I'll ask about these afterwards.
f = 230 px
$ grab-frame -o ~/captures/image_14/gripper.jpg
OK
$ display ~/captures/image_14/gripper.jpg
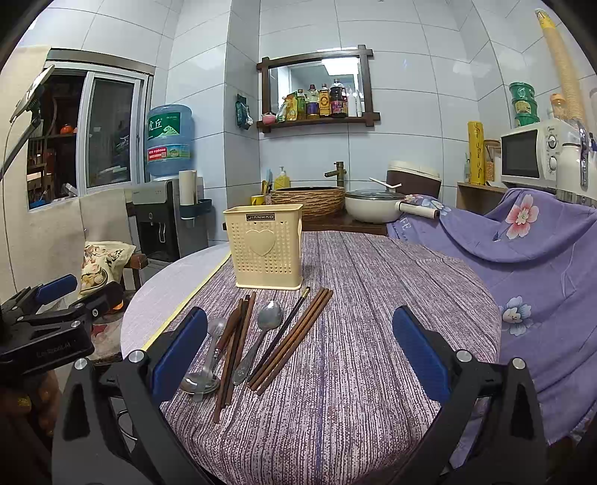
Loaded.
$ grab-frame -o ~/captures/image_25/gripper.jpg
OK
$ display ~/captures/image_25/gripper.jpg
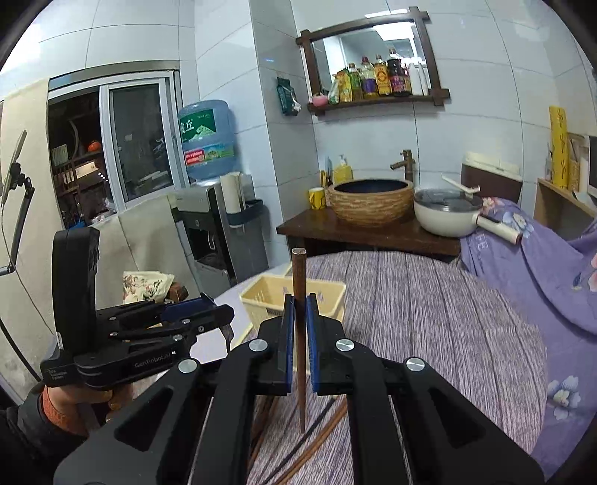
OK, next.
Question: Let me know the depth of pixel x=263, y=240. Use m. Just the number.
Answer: 1.269

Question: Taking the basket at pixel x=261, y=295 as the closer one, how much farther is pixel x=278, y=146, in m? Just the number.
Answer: 0.667

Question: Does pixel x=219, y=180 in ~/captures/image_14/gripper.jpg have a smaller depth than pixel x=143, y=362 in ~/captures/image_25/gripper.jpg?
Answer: no

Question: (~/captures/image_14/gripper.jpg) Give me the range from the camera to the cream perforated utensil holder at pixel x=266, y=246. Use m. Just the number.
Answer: 0.417

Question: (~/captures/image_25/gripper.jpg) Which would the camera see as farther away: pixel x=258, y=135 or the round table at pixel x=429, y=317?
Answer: pixel x=258, y=135

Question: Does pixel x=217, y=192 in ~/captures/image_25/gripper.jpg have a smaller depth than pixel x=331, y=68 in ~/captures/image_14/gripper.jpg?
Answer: yes

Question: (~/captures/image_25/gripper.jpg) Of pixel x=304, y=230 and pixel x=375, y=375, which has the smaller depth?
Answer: pixel x=375, y=375

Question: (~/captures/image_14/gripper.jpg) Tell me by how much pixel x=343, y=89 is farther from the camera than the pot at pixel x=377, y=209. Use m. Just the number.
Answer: 0.199

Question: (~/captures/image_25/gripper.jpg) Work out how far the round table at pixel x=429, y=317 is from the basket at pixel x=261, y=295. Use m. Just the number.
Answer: 0.339

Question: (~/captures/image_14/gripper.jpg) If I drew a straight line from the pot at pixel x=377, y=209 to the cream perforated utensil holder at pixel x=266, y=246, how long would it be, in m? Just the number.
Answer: 0.645

